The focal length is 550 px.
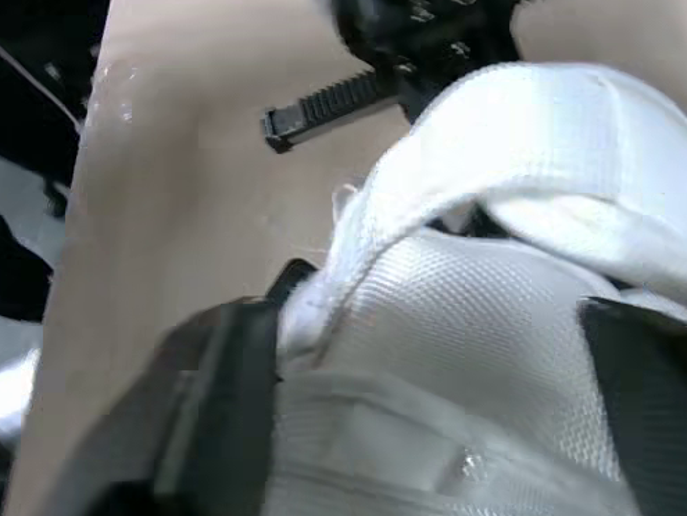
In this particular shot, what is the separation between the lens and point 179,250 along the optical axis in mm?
220

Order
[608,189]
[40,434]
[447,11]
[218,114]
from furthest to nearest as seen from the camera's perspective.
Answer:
[218,114] → [40,434] → [447,11] → [608,189]

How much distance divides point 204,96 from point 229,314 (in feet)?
0.696

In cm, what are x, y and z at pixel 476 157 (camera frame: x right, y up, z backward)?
(2.2, 1.7, -8.9)

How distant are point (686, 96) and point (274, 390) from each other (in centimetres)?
19.4

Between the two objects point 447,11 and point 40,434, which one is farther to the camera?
point 40,434

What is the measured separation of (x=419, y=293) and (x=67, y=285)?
17.5 centimetres

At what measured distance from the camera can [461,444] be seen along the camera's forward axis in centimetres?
9.3

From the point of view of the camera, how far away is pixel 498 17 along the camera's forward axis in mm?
127

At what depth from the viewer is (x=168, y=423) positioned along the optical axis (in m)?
0.063

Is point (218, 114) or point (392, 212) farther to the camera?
point (218, 114)

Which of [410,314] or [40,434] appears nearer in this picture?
[410,314]

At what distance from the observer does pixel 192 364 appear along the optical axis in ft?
0.232

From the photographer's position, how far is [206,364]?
7.0cm

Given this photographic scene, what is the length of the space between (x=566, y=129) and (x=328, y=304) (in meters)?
0.050

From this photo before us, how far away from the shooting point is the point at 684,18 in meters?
0.215

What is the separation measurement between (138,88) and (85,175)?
0.195 feet

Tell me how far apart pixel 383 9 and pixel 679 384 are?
98mm

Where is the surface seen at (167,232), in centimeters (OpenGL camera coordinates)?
(-7.2, 1.0, -22.7)

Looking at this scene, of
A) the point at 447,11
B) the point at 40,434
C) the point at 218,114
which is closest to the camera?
the point at 447,11

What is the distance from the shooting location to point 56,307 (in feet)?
0.723

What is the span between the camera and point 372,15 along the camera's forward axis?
0.123 meters

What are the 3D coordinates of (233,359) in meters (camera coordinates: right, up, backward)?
(-0.015, -0.014, -0.075)
